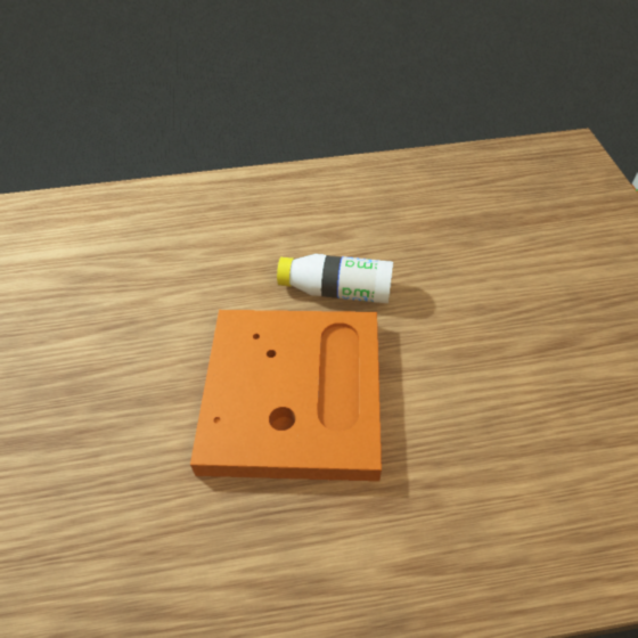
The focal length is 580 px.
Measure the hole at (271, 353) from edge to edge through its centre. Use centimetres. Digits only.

1

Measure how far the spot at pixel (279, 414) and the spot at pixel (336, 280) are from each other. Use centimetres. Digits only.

15

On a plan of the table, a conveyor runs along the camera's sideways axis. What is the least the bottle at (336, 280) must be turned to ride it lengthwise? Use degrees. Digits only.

9

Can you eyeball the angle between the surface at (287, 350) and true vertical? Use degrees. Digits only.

90

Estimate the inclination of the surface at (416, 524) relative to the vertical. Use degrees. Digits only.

90

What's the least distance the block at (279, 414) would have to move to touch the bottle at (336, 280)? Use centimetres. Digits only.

2

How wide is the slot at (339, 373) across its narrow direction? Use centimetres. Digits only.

4

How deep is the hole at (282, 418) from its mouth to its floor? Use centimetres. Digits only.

2

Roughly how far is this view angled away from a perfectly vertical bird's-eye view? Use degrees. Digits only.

38

